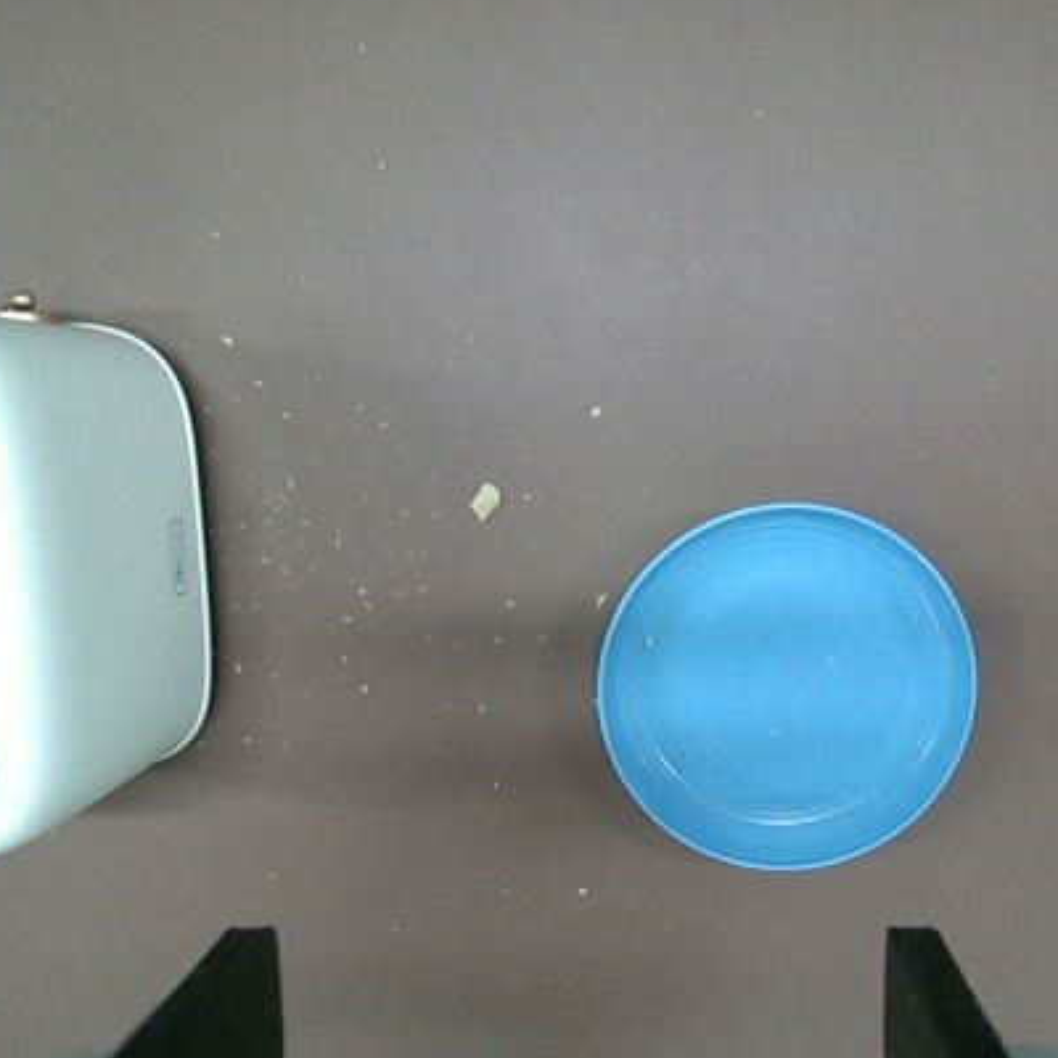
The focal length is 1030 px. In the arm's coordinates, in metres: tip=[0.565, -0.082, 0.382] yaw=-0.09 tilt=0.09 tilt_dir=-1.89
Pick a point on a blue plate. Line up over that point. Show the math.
Blue plate: pixel (786, 681)
Spot straight below the gripper: (647, 549)
Gap right in the picture ~ 0.074 m
Gap up in the picture ~ -0.073 m
Picture right, in the arm's axes = (cos(yaw), sin(yaw)) = (cos(-0.09), sin(-0.09)) = (0.996, -0.090)
Picture up, in the arm's axes = (-sin(yaw), cos(yaw)) = (0.090, 0.996)
Move = gap right * picture right + gap up * picture up = 0.074 * (0.996, -0.090) + (-0.073) * (0.090, 0.996) = (0.067, -0.079) m
Target = tip + move = (0.565, -0.082) + (0.067, -0.079) = (0.632, -0.161) m
Length of the move = sqrt(0.067**2 + (-0.079)**2) = 0.104 m
Already lined up (within 0.02 m)? 0.104 >= 0.02, so no
